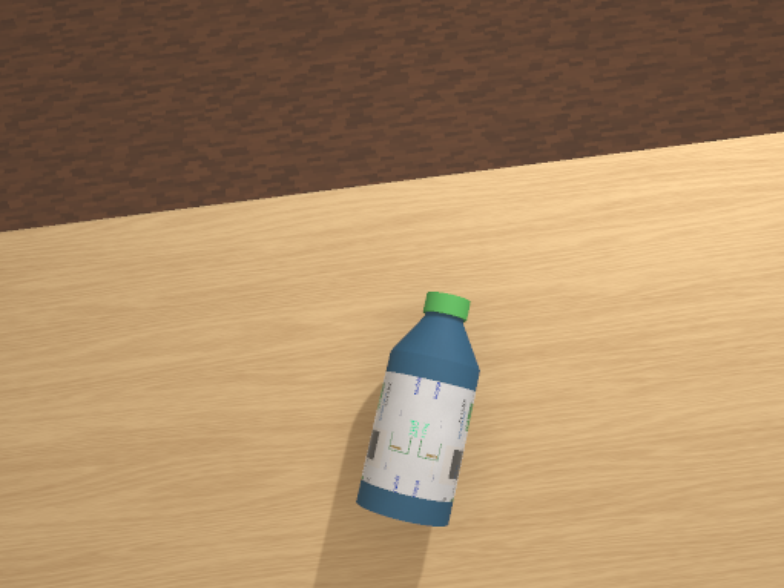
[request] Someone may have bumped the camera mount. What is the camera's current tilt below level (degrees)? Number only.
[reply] 80
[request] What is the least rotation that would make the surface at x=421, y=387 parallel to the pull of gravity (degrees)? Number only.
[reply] 79
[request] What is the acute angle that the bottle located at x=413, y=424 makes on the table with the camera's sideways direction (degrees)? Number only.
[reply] 77
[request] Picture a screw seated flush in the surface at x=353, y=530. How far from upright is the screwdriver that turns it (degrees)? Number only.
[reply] 0
